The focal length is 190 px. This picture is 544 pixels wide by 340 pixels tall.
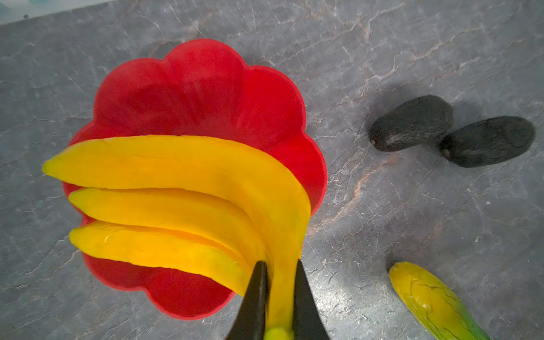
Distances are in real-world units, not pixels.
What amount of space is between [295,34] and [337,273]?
295 millimetres

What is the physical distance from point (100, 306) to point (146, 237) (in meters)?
0.165

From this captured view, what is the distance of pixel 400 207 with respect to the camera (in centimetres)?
24.6

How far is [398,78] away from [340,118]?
9.7cm

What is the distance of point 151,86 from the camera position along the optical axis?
0.206 m

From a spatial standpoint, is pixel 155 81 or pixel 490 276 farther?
pixel 490 276

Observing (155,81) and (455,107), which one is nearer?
(155,81)

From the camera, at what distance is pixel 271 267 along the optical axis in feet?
0.274

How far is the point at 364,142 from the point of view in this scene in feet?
0.821

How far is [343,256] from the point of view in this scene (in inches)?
9.41

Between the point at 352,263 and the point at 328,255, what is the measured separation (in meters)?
0.032

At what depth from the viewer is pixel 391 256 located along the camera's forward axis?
0.241 m

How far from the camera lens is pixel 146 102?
212mm

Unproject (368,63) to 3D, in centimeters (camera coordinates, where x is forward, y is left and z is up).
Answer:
(25.7, -12.7, 12.7)

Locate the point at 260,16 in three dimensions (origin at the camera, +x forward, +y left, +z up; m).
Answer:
(0.254, 0.019, 0.185)

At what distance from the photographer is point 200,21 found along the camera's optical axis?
25.0 centimetres
